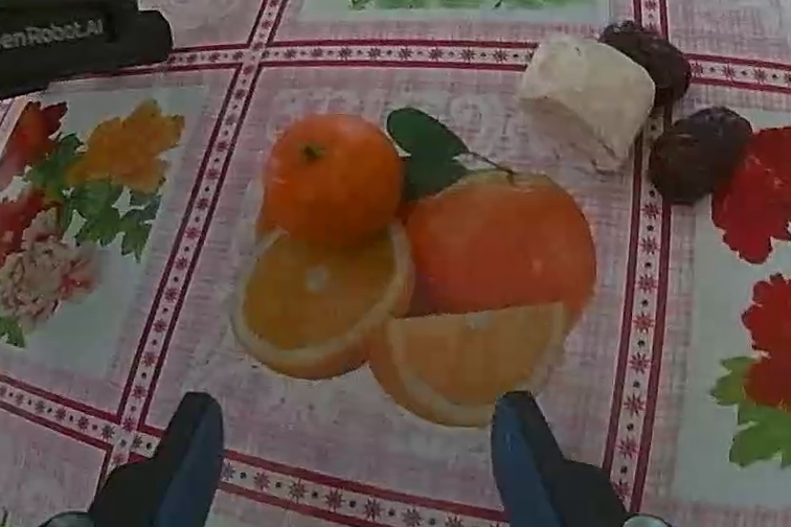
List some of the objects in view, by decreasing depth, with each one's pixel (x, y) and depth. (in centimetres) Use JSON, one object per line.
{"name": "orange tangerine", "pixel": [300, 308], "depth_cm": 15.9}
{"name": "orange tangerine", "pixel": [498, 238], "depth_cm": 15.2}
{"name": "orange tangerine", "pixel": [444, 369], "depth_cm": 14.3}
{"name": "white food block", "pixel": [587, 95], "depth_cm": 13.0}

